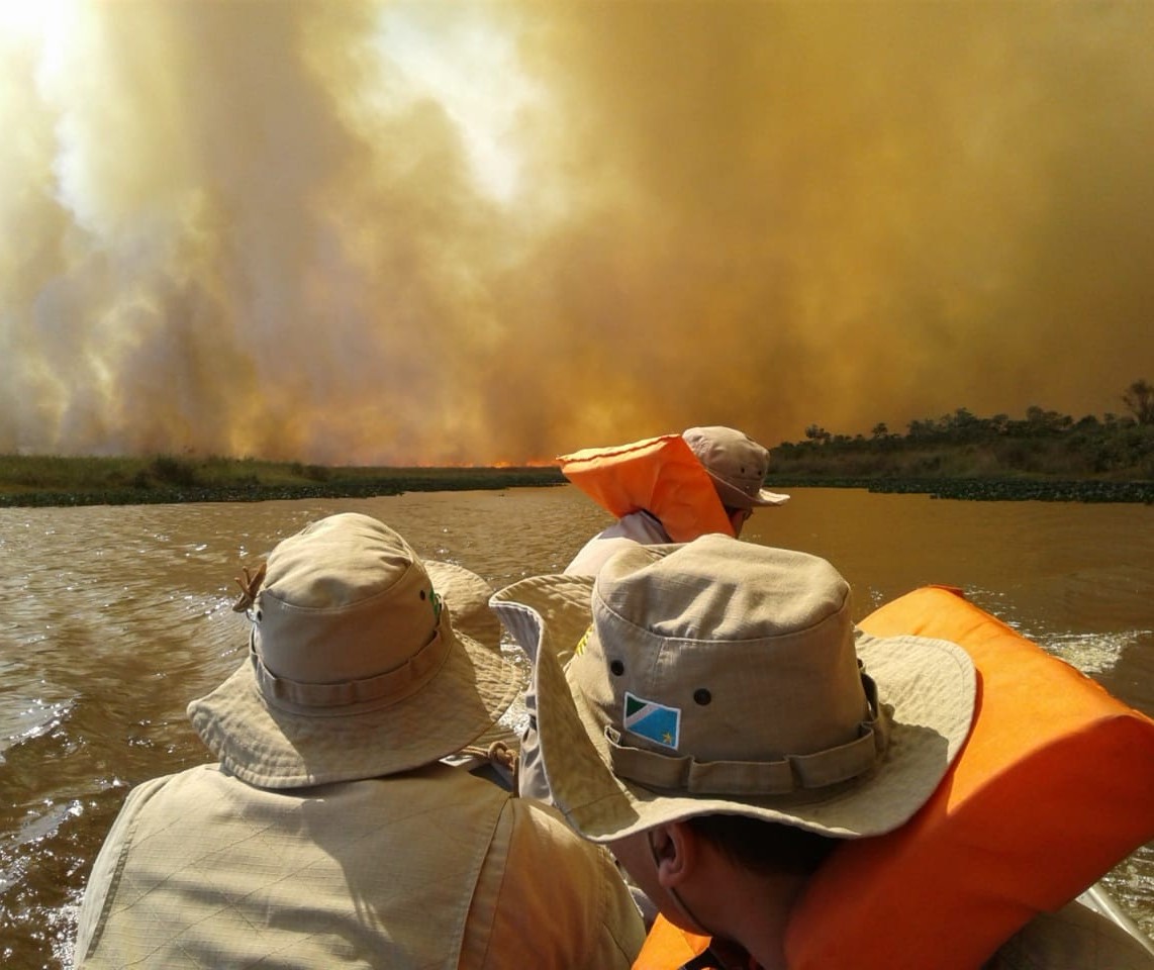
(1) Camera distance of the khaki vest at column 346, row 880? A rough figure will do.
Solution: 71 cm.
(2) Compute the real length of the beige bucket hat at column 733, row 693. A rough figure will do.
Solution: 33 cm.
